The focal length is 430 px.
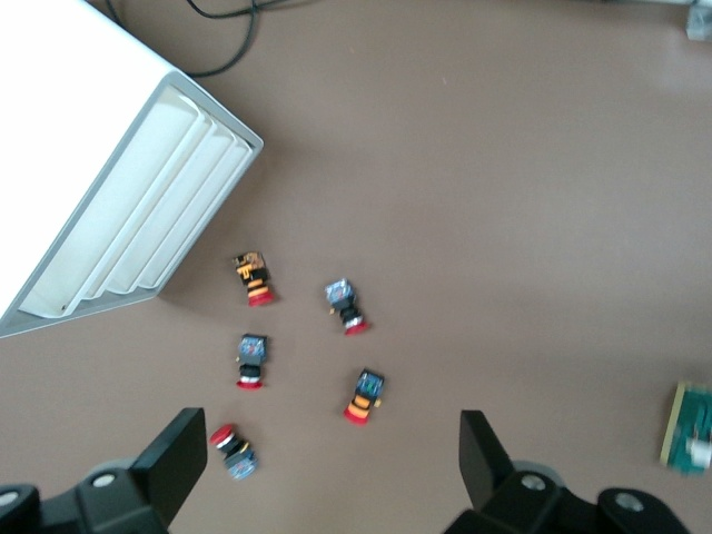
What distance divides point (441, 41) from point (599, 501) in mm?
635

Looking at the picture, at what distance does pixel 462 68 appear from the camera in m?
0.61

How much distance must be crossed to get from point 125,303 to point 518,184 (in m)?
0.56

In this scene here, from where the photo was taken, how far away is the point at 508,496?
100 mm

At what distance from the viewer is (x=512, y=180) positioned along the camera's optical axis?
0.62 m

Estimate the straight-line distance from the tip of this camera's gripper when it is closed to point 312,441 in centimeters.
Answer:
53.8

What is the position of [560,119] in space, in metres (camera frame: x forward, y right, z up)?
(0.607, 0.284, 0.216)

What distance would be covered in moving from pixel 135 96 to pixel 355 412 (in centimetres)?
47.8

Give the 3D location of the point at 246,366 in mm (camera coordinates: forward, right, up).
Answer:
(633, -166, -139)

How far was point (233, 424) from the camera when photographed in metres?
0.66

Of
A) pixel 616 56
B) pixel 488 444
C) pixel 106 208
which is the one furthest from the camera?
pixel 616 56

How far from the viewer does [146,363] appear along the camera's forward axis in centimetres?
66.1

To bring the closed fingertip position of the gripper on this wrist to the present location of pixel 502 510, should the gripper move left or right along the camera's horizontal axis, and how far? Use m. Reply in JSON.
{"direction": "right", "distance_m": 0.042}

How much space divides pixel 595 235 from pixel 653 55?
25.9 centimetres

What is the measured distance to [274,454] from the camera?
66.5cm

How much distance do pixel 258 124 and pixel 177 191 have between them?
181 millimetres

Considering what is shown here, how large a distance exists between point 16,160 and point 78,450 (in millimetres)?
515

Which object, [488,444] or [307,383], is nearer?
[488,444]

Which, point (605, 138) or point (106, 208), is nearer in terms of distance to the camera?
point (106, 208)

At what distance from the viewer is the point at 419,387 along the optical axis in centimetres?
64.6

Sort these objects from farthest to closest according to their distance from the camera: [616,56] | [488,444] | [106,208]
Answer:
[616,56]
[106,208]
[488,444]

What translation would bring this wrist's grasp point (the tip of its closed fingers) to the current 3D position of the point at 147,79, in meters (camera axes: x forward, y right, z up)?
(0.185, -0.163, 0.219)

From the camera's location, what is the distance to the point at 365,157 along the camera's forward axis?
62.2 cm

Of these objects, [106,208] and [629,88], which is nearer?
[106,208]

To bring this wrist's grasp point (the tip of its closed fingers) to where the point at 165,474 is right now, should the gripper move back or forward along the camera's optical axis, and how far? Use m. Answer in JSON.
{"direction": "back", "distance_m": 0.044}

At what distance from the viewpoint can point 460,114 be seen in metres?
0.61

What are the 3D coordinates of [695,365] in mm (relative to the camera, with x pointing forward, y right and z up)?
(627, 494, -137)
